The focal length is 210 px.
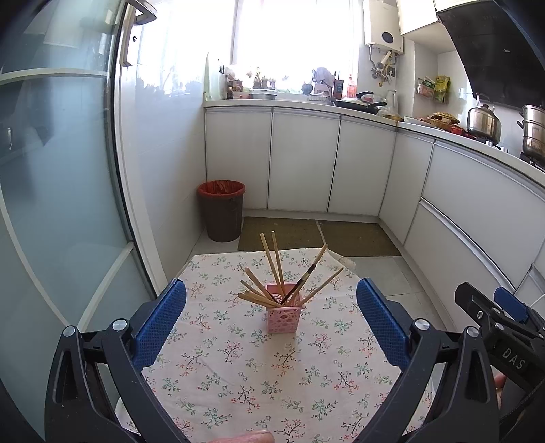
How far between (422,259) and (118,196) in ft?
4.122

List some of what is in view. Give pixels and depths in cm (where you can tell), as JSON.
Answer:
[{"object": "floral tablecloth", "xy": [238, 375], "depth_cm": 34.2}, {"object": "frosted glass door", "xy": [58, 170]}, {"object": "red liner", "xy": [222, 187], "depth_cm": 124.4}, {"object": "pink perforated holder", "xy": [284, 312], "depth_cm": 40.6}]

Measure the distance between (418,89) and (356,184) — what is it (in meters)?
1.002

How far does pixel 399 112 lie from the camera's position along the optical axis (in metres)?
1.382

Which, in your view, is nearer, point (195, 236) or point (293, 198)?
point (195, 236)

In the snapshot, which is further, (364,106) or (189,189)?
(364,106)

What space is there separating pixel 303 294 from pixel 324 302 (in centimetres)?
6.5

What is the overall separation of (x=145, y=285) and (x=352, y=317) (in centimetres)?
54.6

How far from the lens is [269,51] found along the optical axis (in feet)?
4.575

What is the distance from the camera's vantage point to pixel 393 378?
313 millimetres

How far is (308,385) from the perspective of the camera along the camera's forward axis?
32.7cm

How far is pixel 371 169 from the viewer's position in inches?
49.08

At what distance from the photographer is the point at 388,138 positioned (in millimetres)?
1135

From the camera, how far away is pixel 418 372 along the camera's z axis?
4.1cm

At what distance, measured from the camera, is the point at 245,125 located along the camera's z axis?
3.708 feet

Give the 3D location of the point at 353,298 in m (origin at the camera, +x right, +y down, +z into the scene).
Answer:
(0.229, 0.213, 0.542)

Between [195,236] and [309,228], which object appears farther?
[309,228]

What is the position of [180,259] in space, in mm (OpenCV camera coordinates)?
(-454, 177, 954)
